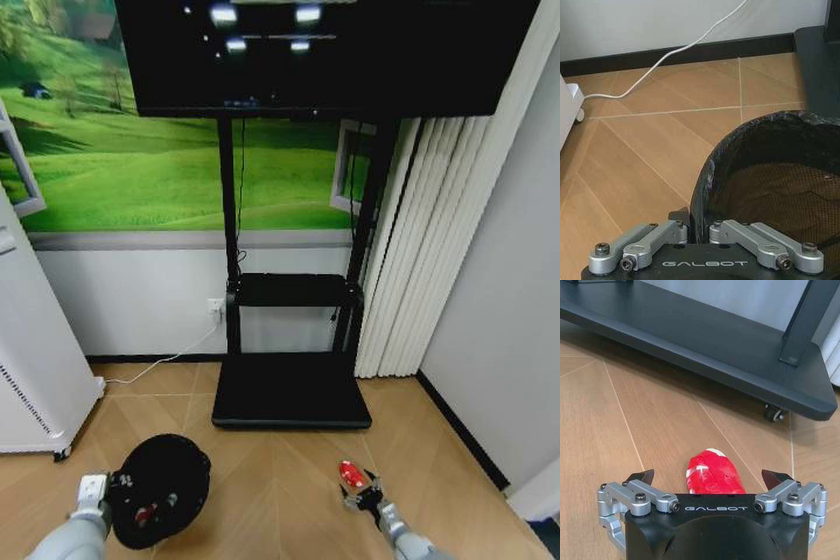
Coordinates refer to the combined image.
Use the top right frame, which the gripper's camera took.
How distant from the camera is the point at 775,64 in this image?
932mm

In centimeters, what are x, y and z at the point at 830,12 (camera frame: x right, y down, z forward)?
(30.5, -30.1, 75.1)

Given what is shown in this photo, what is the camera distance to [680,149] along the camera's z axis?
75.3 cm

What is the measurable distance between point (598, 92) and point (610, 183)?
1.269 ft

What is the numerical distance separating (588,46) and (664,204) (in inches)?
24.58

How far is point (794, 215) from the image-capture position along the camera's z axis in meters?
0.317

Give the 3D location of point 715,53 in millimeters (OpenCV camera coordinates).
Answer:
(46, -271, 974)

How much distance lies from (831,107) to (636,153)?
0.452m

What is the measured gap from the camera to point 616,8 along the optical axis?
2.932 ft

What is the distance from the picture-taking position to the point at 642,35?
95.3 centimetres

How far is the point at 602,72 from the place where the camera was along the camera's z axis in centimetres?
104.7

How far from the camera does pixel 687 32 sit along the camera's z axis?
0.939m

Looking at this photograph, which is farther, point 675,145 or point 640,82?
point 640,82

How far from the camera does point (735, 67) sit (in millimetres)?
947

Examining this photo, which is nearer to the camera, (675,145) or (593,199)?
(593,199)

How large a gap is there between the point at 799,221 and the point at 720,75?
681mm

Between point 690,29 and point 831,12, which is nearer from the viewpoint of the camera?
point 831,12
